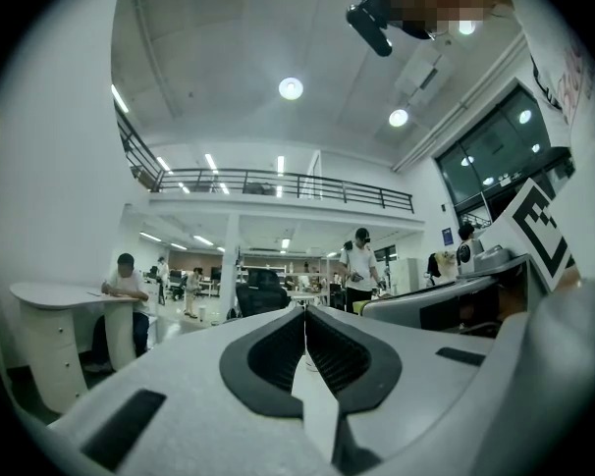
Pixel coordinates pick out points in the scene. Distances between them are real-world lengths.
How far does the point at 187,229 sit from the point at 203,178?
1.714 m

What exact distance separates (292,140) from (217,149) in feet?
9.907

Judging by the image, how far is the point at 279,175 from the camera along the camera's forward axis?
154.40 inches

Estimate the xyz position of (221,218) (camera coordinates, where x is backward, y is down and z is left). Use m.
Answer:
(-3.339, -0.466, 1.830)

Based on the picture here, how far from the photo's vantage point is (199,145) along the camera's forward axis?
4445mm

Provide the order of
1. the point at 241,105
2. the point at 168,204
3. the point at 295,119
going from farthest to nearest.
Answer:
the point at 295,119 > the point at 241,105 > the point at 168,204

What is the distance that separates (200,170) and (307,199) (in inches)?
115.48

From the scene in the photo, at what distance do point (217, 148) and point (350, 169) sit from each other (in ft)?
16.020

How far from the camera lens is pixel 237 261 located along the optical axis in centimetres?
281.2

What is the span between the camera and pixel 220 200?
9.813 ft

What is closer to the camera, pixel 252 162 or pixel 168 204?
pixel 168 204

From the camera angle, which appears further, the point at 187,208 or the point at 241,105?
the point at 241,105

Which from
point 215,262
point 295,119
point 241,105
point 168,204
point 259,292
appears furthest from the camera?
point 215,262

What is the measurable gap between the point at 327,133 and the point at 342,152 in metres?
0.806

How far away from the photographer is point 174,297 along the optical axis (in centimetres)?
461.1

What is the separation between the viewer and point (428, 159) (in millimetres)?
3599

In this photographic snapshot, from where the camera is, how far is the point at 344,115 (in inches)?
149.98

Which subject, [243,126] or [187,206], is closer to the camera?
[187,206]

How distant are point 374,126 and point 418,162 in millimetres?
2027

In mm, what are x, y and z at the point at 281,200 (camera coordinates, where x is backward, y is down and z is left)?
(-3221, -827, 360)

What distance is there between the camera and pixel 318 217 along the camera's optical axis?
3380 mm

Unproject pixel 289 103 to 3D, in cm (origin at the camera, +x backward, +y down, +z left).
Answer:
(-351.8, -402.5, 26.5)

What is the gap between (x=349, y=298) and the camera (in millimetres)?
2057
